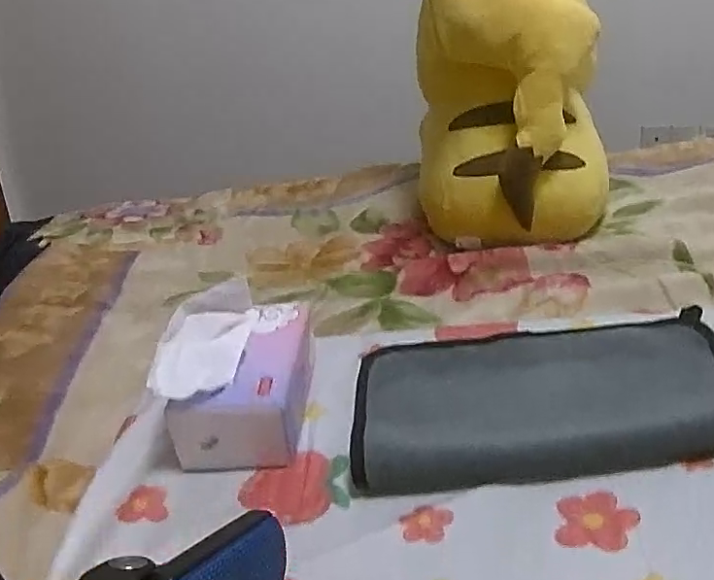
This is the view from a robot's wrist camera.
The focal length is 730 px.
Query: Where along the depth axis is the spot at [238, 495], counting from the camera?
Result: around 489 millimetres
Query: What distance separates the spot at [628, 567] from the camera?
Result: around 376 millimetres
Query: Could you estimate how far the spot at [96, 408] is from the camera?
Result: around 636 millimetres
Query: How far is the spot at [54, 254] from me, looking through this camera?
Result: around 935 millimetres
Query: What is the distance between the camera and the spot at [658, 262]?
Result: around 765 millimetres
Query: From where the camera sits, does the spot at [302, 426] lie nearer than the spot at [406, 117]? Answer yes or no.
Result: yes
